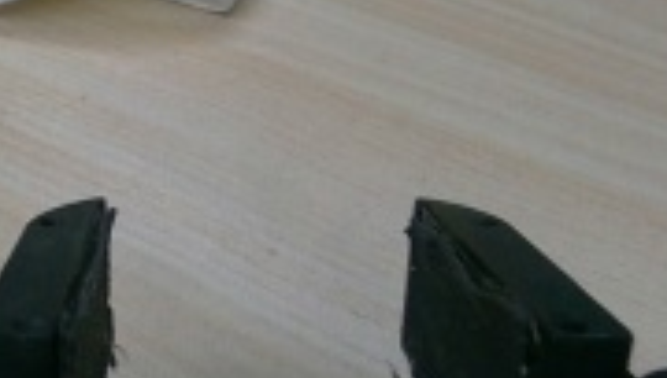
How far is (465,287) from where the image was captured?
0.08m

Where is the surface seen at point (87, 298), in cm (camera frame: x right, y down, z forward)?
(-2.5, 1.1, 7.7)

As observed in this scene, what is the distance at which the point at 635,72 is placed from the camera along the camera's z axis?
174 millimetres

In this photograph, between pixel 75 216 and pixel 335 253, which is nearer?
pixel 75 216

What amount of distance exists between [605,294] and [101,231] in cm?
9.2

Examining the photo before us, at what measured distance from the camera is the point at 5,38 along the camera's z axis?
17.4 cm

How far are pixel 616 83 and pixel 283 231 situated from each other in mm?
74

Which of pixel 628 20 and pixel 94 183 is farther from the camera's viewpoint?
pixel 628 20

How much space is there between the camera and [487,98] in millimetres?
169

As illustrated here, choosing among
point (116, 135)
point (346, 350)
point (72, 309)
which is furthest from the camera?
point (116, 135)

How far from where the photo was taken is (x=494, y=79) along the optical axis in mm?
172

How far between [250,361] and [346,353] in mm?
16

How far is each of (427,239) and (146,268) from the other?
6.8cm

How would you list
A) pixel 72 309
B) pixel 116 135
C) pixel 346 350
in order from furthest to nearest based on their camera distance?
pixel 116 135 > pixel 346 350 > pixel 72 309

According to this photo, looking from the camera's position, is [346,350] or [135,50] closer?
[346,350]

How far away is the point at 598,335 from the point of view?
2.82 inches

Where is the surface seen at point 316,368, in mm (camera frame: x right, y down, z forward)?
(-3, 30, 135)

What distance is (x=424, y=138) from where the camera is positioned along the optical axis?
0.534ft

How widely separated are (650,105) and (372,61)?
0.176 feet

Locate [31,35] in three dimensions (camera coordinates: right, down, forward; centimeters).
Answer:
(-6.9, -3.5, 17.5)

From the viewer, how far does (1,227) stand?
0.15 meters

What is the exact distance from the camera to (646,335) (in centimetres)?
14.2
